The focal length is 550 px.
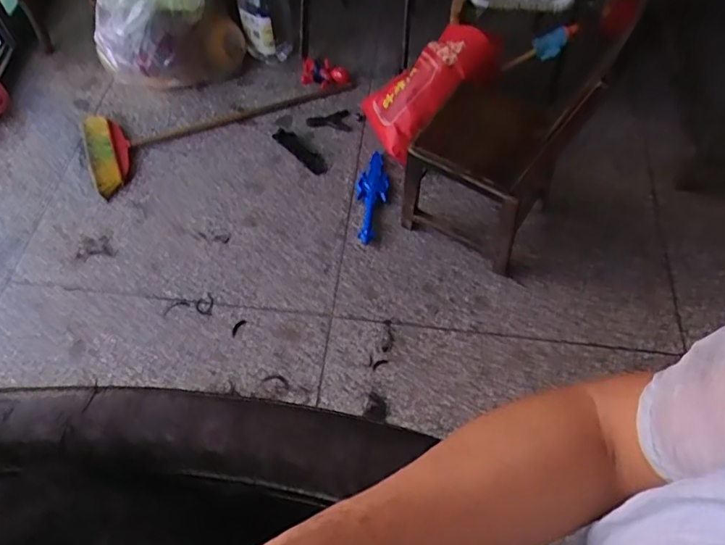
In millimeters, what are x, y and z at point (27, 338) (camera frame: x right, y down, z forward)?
(-864, 169, 1420)

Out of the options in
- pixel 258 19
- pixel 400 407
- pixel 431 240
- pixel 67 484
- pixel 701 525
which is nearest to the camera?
pixel 701 525

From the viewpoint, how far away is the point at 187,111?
1855 millimetres

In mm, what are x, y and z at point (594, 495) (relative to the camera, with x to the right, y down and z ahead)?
(127, 122, 303)

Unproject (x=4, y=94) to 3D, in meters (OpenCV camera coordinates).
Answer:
(-1.191, -0.592, 1.836)

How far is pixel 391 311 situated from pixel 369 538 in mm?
1177

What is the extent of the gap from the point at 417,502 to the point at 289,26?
6.347ft

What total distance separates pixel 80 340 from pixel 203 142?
73.4cm

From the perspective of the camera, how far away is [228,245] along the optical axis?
5.167 ft

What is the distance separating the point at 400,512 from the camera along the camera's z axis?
283mm

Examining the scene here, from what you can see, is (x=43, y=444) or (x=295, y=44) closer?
(x=43, y=444)

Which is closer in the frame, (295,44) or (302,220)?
(302,220)

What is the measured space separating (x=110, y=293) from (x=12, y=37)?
1105 millimetres

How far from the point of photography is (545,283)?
150.7 centimetres

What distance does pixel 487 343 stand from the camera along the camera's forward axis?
1.417m

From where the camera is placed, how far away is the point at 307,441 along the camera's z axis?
1.260ft

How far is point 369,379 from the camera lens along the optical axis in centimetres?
136.4

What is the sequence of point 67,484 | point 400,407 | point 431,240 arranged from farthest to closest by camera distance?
point 431,240, point 400,407, point 67,484

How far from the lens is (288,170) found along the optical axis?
5.622 feet

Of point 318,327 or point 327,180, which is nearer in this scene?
point 318,327

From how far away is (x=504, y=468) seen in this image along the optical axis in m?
0.293

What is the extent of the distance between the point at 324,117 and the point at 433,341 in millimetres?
901

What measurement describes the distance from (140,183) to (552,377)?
4.261ft
